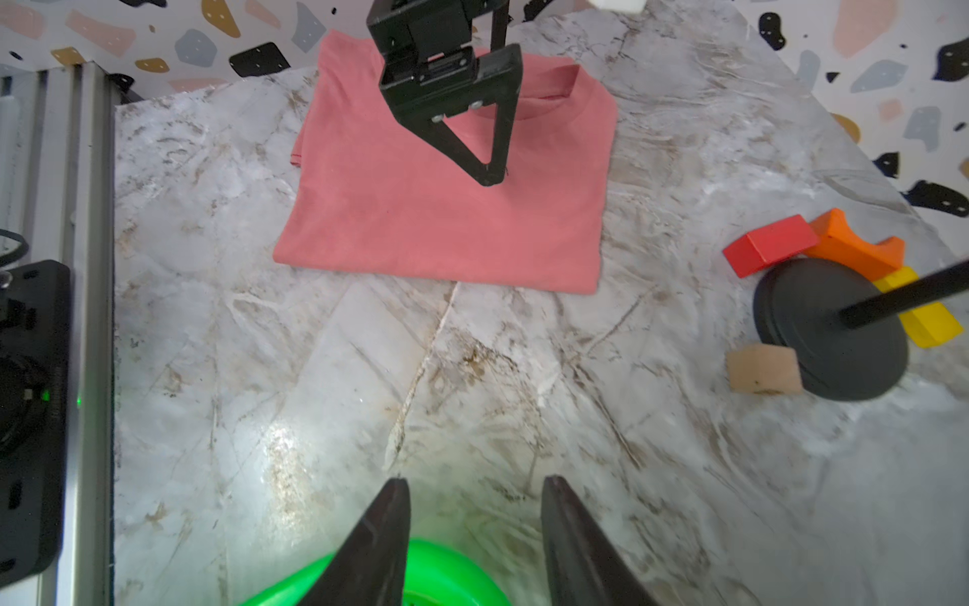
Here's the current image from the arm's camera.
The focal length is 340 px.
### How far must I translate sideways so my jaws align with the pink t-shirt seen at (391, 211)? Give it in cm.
left 7.6cm

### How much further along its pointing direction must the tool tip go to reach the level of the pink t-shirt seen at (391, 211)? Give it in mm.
231mm

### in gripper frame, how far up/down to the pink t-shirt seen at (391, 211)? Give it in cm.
up 2.1cm

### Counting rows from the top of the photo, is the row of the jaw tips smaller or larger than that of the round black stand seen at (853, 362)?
larger

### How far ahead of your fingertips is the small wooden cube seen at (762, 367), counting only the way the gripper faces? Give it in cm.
13.4cm

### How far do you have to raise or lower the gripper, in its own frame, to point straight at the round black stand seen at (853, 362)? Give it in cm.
down 6.5cm

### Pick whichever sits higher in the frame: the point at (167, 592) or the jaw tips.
the jaw tips

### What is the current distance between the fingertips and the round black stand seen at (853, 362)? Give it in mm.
324mm

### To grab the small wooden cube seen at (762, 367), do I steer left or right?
right

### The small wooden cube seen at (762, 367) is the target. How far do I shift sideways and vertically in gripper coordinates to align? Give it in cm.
right 20.0cm and down 5.9cm

